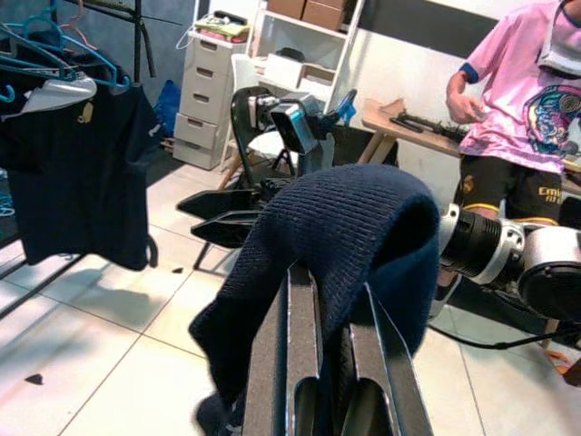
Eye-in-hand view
Question: Where along the depth axis is the person near <516, 110>, counting from the camera? Tell me briefly.
Answer: Roughly 1.084 meters.

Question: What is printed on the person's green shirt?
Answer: The shirt is pink, with a colourful, mostly dark graphic.

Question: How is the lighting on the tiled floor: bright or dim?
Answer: The floor is brightly lit, with some glare on the pale tiles.

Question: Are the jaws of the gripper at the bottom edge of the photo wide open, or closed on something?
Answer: They appear to be closed on a dark knitted fabric.

